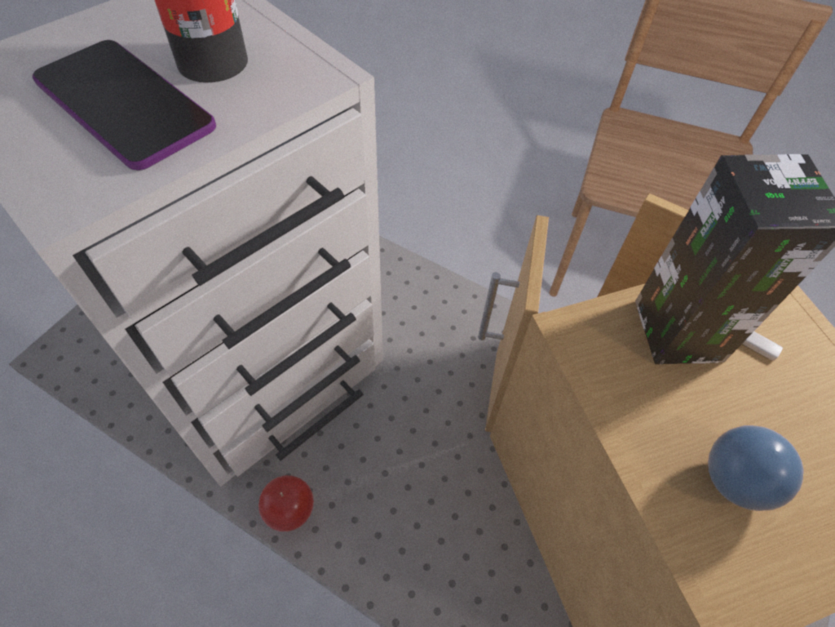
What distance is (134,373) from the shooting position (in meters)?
0.532

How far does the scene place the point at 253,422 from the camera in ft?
2.372

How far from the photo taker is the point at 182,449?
827 mm

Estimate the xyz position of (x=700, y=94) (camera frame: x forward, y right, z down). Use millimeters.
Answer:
(2592, 1241, -961)

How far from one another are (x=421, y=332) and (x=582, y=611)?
1.478ft

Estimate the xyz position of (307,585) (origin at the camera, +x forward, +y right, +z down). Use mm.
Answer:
(1443, -268, 665)

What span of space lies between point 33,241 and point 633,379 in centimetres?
49.9

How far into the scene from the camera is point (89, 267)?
19.78 inches

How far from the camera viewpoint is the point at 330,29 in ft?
9.103

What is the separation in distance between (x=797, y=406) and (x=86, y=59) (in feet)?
2.282

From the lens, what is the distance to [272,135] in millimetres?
468

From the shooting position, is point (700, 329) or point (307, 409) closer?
point (700, 329)

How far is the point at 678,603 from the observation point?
46.3 centimetres

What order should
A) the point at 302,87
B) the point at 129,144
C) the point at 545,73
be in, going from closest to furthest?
1. the point at 129,144
2. the point at 302,87
3. the point at 545,73

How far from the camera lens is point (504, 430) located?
0.779m

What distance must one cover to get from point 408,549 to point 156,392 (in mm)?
384

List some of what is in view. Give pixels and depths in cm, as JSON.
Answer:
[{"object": "ball", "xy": [755, 468], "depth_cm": 44.7}, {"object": "USB stick", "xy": [763, 346], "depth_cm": 57.0}]

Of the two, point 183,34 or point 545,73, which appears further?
point 545,73
